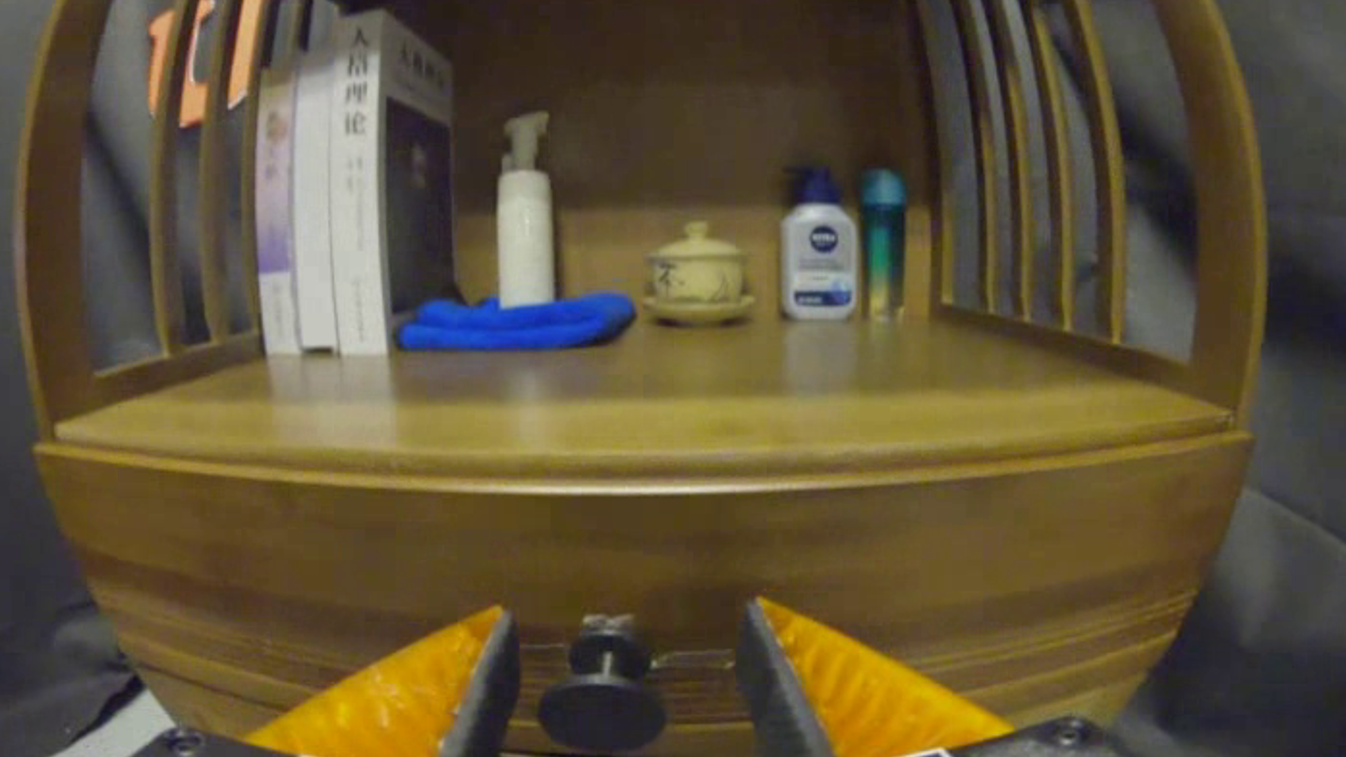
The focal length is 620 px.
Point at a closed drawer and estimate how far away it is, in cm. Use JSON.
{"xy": [630, 564], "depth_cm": 17.9}
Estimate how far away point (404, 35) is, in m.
0.37
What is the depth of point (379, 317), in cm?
37.7
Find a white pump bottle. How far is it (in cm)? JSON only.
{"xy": [528, 215], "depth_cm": 46.4}
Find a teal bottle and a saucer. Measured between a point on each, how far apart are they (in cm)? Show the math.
Teal bottle: pixel (881, 236), depth ~ 48.2 cm
Saucer: pixel (696, 317), depth ~ 44.8 cm
Difference across the image ~ 18.4 cm
Depth difference = 48.2 - 44.8 = 3.4 cm
Straight-line distance = sqrt(difference across the image**2 + depth difference**2) = sqrt(18.4**2 + 3.4**2) = 18.7 cm
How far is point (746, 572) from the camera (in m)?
0.18
